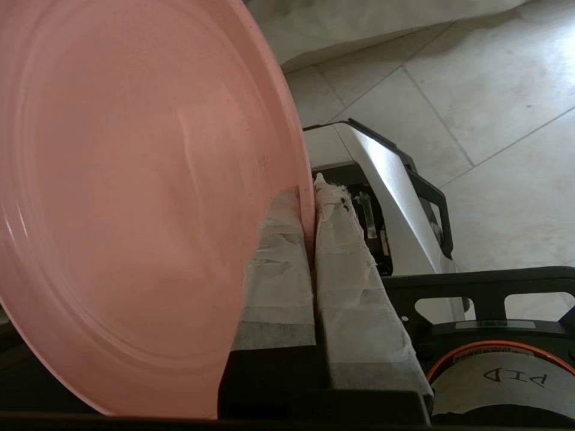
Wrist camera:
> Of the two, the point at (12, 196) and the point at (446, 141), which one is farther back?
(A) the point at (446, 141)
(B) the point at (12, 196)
(A)
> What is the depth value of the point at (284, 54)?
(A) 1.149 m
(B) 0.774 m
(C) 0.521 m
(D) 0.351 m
(B)
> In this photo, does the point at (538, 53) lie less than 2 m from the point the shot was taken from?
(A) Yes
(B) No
(A)
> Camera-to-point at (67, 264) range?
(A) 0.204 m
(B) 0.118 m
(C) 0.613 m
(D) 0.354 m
(A)
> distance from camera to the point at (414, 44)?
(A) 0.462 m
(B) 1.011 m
(B)
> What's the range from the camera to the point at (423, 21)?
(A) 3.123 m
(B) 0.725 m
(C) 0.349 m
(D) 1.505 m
(B)
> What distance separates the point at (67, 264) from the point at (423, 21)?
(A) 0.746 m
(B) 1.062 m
(A)
